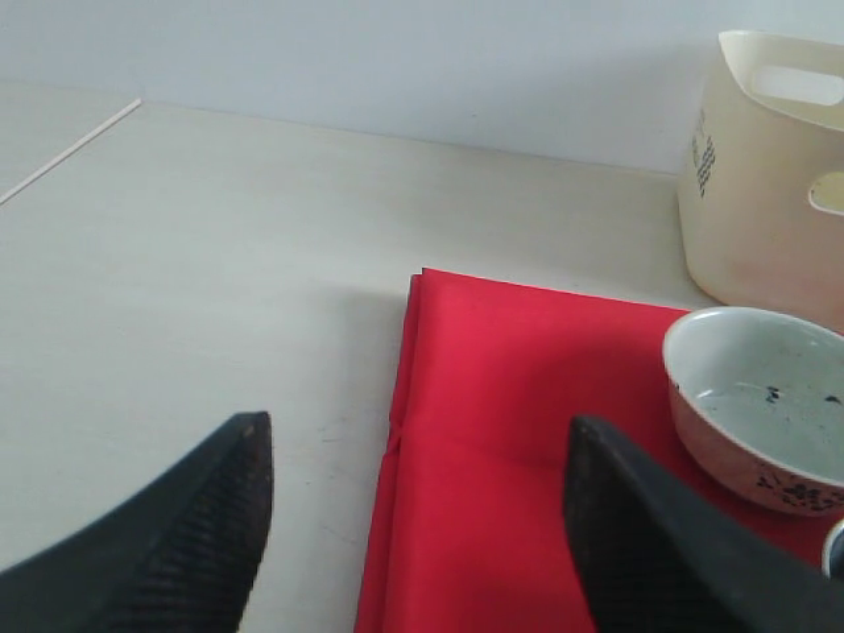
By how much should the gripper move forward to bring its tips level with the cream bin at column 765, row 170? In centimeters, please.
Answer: 30.3 centimeters
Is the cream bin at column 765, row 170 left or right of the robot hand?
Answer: right
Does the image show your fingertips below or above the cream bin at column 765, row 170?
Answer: below
